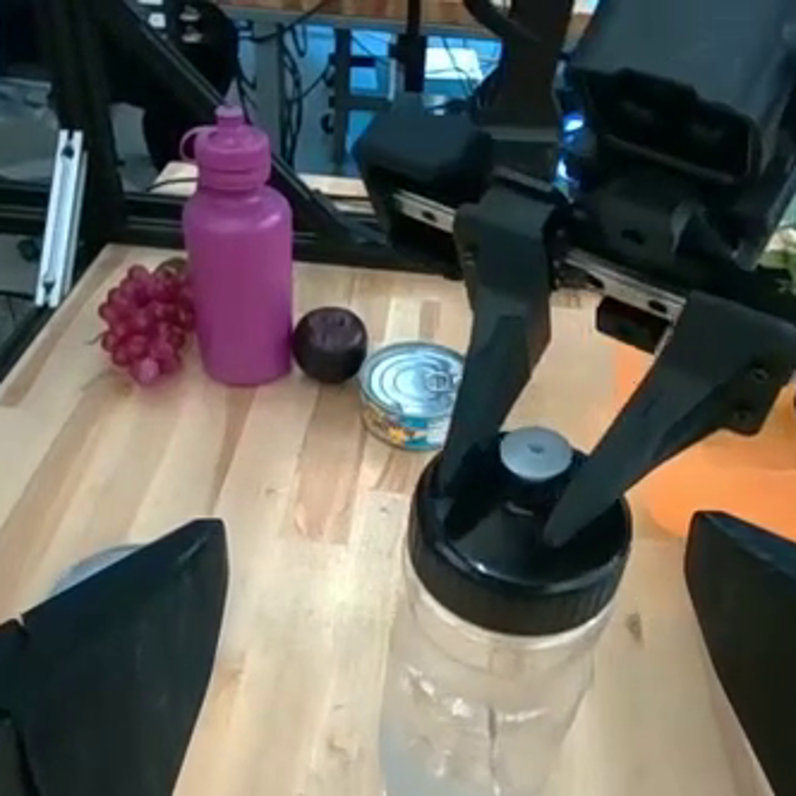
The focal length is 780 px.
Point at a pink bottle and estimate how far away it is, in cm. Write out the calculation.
Location: (238, 216)
Opposite edges: (237, 109), (237, 384)
Apparent span = 384 - 109 = 275 px
True span ≈ 19.3 cm
Depth = focal length * true span / apparent span = 780 * 19.3 / 275 = 54.7 cm
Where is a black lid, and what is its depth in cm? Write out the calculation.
Location: (526, 588)
Opposite edges: (408, 532), (631, 532)
Apparent span = 631 - 408 = 223 px
True span ≈ 6.4 cm
Depth = focal length * true span / apparent span = 780 * 6.4 / 223 = 22.4 cm
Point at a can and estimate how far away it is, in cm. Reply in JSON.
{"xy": [413, 370], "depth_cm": 55.9}
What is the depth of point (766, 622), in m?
0.088
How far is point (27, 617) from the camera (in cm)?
7.5
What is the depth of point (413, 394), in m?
0.541
